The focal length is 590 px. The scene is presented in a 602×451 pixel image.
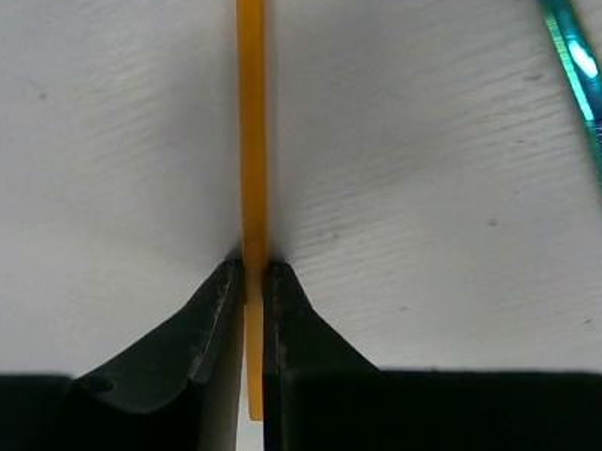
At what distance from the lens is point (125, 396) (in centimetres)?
6.5

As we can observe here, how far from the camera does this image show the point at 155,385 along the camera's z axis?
7.2 cm

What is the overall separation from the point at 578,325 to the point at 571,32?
9.3cm

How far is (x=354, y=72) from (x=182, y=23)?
31 millimetres

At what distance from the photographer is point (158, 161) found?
11.8cm

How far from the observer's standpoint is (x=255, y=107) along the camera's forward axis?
110mm

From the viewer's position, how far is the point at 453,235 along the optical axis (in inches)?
5.39

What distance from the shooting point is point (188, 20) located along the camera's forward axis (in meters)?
0.10

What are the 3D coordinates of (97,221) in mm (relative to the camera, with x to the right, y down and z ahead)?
(-45, -1, 129)

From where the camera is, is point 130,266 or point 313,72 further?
point 130,266

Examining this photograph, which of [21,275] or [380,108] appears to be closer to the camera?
[380,108]

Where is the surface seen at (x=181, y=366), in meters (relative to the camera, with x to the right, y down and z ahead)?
(-0.017, 0.020, 0.082)

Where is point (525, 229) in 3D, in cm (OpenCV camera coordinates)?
(5.1, 0.1, 13.6)

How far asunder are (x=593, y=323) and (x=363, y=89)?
0.10 meters

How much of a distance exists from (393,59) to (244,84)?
27mm

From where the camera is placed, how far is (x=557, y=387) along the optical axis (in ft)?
0.11

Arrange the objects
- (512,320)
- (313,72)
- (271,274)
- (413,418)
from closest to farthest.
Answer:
1. (413,418)
2. (313,72)
3. (271,274)
4. (512,320)

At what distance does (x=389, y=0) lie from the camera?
9.6cm

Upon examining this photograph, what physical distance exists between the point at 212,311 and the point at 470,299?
76 millimetres

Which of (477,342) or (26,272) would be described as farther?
(477,342)

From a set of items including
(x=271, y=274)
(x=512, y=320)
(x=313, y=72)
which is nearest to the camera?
(x=313, y=72)

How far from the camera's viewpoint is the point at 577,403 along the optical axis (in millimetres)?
34
